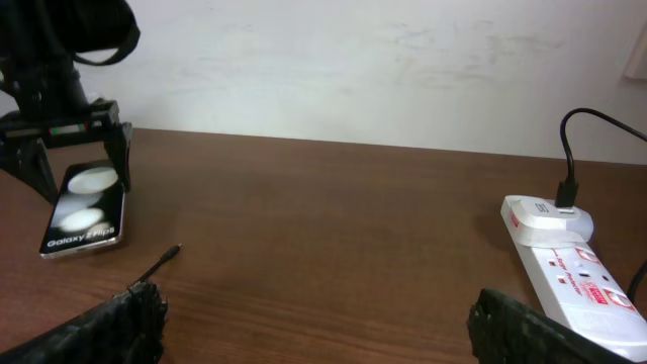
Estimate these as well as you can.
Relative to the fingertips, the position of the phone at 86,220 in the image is higher.
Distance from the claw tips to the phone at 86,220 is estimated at 35.5 cm.
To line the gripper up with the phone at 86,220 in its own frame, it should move 25.2 cm to the left and 11.2 cm down.
